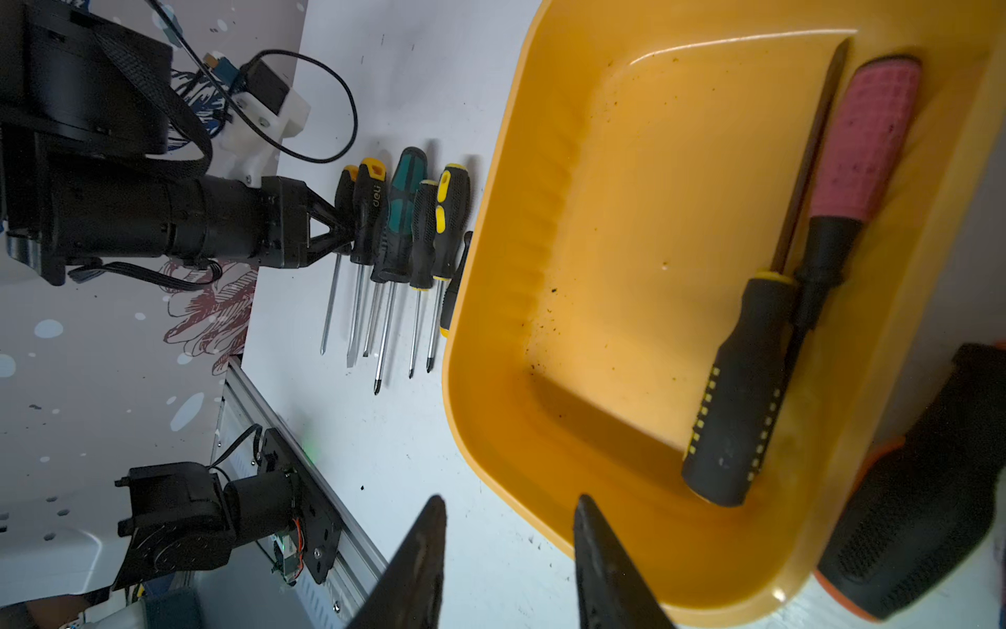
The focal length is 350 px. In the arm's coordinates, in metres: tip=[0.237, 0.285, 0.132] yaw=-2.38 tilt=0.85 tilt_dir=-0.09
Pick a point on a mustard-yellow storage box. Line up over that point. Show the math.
Mustard-yellow storage box: pixel (627, 218)
Spot straight below the gripper: (636, 440)
Offset right in the image ≈ 0.001 m
Offset up in the image ≈ 0.114 m
Image right, in the arm's axes = (cos(yaw), sin(yaw)) = (cos(-2.38), sin(-2.38)) = (-0.724, -0.690)
Image up, in the arm's axes = (-sin(yaw), cos(yaw)) = (0.690, -0.724)
Move = offset right × image right + offset up × image up = 0.001 × (-0.724, -0.690) + 0.114 × (0.690, -0.724) = (0.078, -0.083) m
Target = tip + move = (0.237, 0.285) + (0.078, -0.083) = (0.315, 0.202) m
Length of the move = √(0.078² + (-0.083)²) = 0.114 m
Lined up to begin with (within 0.02 m)? 0.114 ≥ 0.02, so no
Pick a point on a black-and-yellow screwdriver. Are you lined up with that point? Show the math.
Black-and-yellow screwdriver: pixel (734, 407)
Spot straight below the gripper: (636, 440)
Offset right in the image ≈ 0.048 m
Offset up in the image ≈ 0.021 m
Image right, in the arm's axes = (cos(yaw), sin(yaw)) = (cos(-2.38), sin(-2.38)) = (-0.724, -0.690)
Image up, in the arm's axes = (-sin(yaw), cos(yaw)) = (0.690, -0.724)
Move = offset right × image right + offset up × image up = 0.048 × (-0.724, -0.690) + 0.021 × (0.690, -0.724) = (-0.020, -0.048) m
Target = tip + move = (0.237, 0.285) + (-0.020, -0.048) = (0.217, 0.237) m
Length of the move = √((-0.020)² + (-0.048)²) = 0.052 m
Lined up (within 0.02 m)? 0.052 ≥ 0.02, so no
